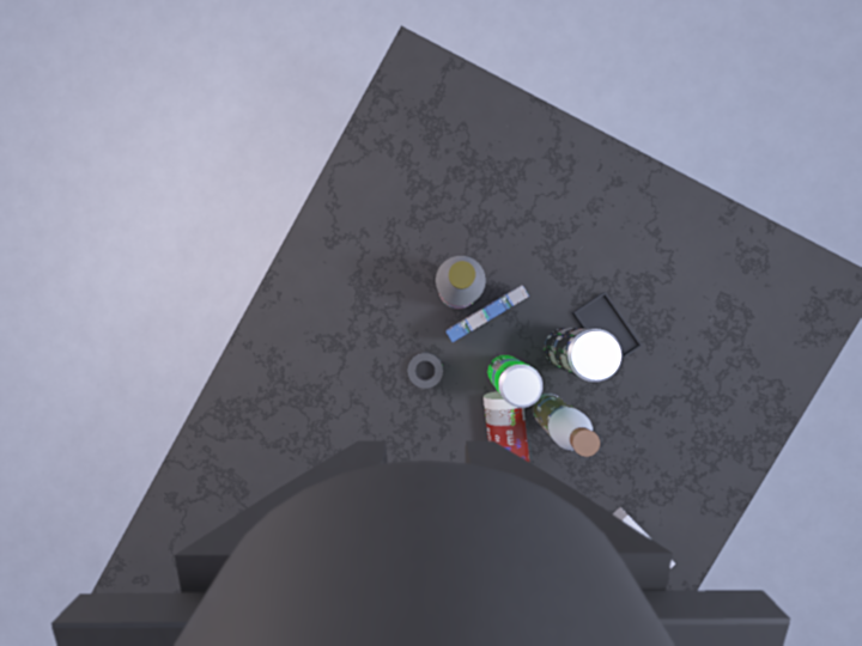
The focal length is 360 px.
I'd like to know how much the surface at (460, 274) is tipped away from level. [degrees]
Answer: 0
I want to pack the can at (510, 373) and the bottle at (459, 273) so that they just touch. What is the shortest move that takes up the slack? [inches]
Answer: 4
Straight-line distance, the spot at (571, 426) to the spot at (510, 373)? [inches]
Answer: 4
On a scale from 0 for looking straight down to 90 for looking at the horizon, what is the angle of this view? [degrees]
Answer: 3
